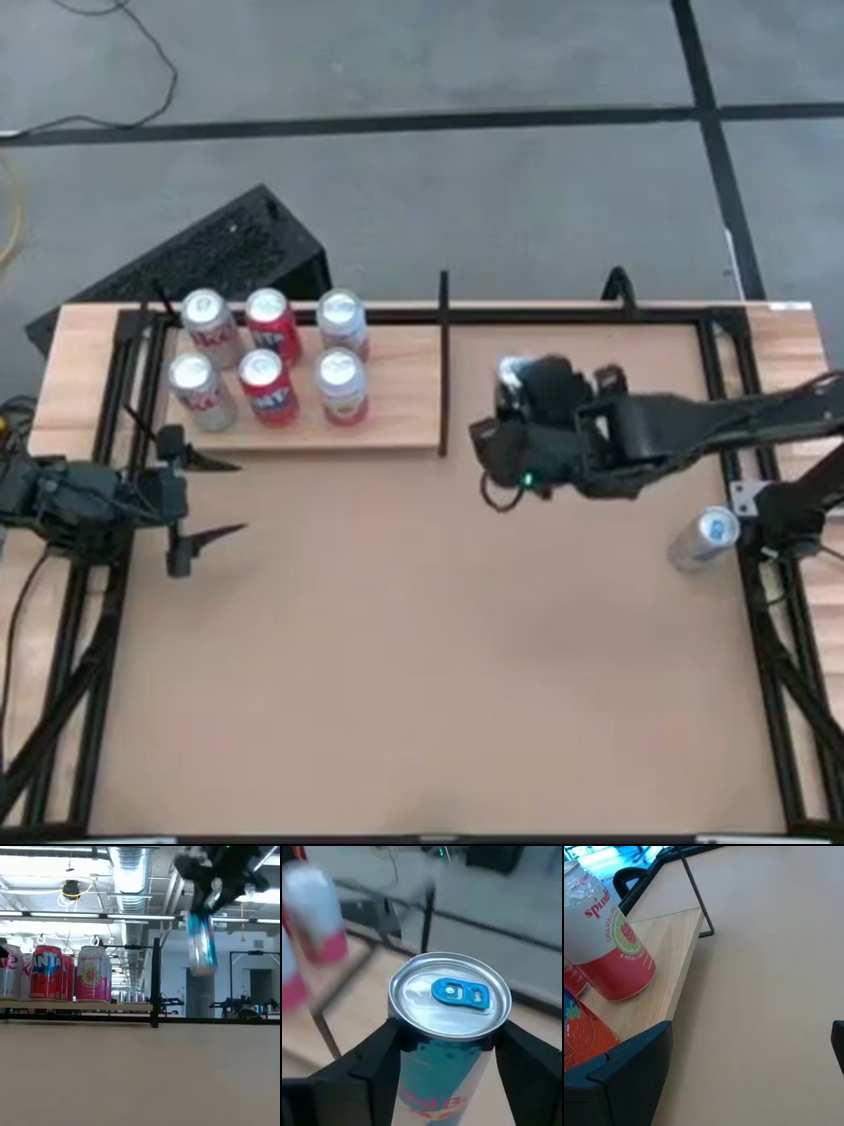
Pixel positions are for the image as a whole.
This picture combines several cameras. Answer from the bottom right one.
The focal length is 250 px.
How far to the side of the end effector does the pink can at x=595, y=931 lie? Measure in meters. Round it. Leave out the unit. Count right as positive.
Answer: -0.12
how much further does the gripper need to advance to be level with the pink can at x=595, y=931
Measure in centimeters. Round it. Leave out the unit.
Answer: 11
